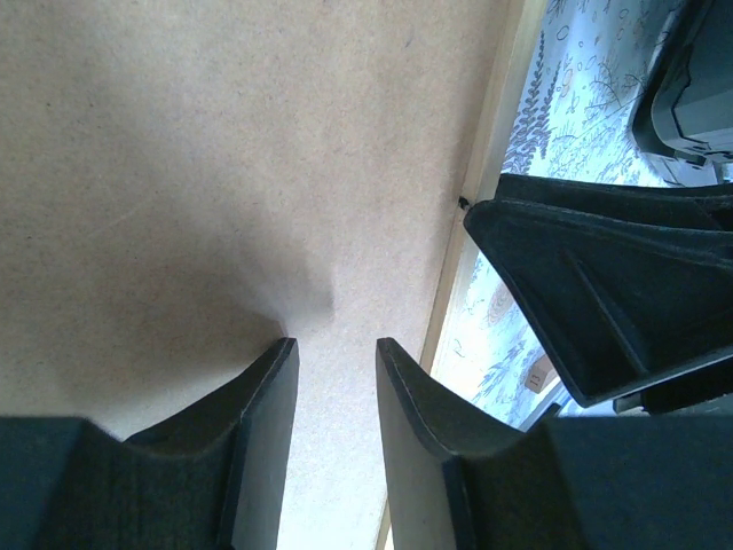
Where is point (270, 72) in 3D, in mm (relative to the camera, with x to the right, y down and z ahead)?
(-20, -42, 103)

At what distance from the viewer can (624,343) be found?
0.165m

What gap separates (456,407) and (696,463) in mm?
58

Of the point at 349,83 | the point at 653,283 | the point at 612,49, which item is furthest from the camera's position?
the point at 612,49

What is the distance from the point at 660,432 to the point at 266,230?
100 mm

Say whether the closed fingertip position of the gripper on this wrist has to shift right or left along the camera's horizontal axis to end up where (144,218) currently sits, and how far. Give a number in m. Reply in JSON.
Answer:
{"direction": "left", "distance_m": 0.034}

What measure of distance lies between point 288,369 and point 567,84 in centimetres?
19.6

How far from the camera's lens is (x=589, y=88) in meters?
0.260

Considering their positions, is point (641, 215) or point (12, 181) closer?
point (12, 181)

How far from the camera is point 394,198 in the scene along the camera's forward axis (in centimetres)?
15.7

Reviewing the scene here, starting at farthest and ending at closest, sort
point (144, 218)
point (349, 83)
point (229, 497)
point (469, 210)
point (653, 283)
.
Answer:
point (469, 210) → point (653, 283) → point (349, 83) → point (144, 218) → point (229, 497)

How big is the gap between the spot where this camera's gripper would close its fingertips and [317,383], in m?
0.028

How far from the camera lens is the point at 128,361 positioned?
0.106m

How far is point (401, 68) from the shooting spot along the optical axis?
13.2 cm

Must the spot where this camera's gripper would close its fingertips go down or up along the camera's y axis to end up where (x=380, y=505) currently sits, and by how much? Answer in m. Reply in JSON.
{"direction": "down", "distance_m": 0.110}

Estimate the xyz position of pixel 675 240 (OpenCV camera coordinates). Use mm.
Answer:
(93, -11, 152)

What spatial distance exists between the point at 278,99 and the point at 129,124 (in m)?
0.034

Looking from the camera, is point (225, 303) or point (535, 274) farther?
point (535, 274)

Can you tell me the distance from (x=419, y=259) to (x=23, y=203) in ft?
0.435

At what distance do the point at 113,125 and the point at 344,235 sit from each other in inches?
2.90

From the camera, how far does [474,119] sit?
0.172 metres

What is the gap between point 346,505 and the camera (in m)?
0.239

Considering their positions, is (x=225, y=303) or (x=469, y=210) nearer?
(x=225, y=303)

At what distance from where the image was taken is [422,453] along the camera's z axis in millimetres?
73

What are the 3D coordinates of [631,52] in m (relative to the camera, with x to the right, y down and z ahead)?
(0.147, -0.124, 0.280)

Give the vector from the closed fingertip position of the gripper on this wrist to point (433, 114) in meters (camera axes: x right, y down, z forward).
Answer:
(0.030, -0.070, 0.004)

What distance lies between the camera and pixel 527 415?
520 millimetres
